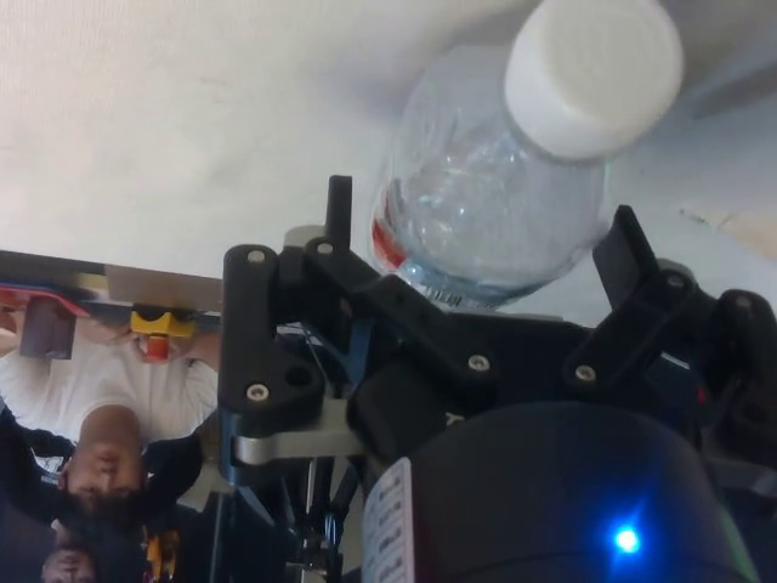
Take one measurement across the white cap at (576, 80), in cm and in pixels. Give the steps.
Actual span ≈ 3.5 cm
Edge pixels: (504, 80), (682, 80)
Apparent span = 682 - 504 = 178 px
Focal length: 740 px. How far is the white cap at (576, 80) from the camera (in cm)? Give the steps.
Distance from the camera = focal length · actual span / apparent span = 740 · 3.5 / 178 = 14.6 cm
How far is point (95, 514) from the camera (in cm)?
177.5
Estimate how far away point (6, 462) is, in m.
2.050
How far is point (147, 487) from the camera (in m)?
1.878
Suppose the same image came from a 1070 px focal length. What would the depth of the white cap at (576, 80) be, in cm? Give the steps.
Distance from the camera = focal length · actual span / apparent span = 1070 · 3.5 / 178 = 21.0 cm
